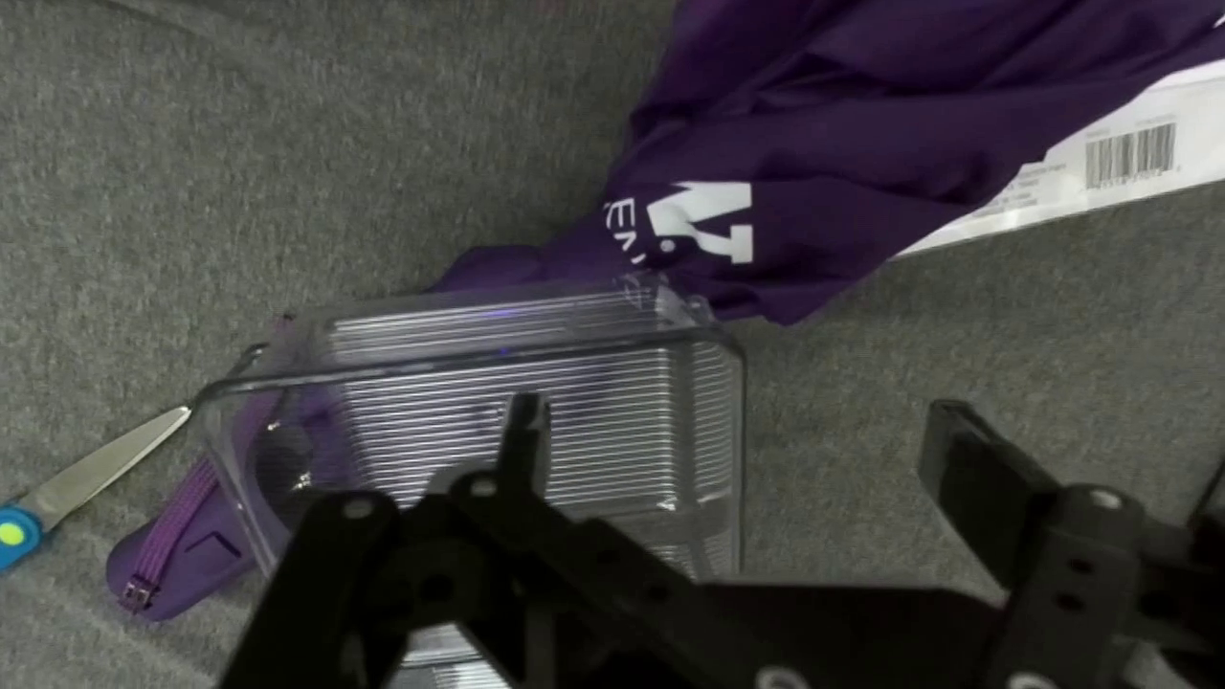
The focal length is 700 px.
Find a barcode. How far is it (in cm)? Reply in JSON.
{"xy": [1129, 156], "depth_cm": 26.0}
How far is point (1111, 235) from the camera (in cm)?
27.0
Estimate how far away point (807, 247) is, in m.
0.20
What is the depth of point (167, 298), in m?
0.26
